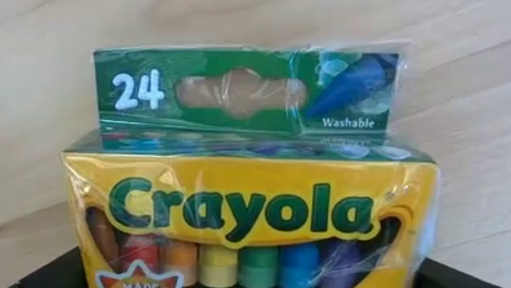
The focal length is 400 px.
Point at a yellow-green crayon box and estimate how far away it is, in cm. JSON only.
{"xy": [256, 219], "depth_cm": 7.7}
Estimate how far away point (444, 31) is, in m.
0.079
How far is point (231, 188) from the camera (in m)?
0.076
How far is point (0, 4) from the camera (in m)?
0.090
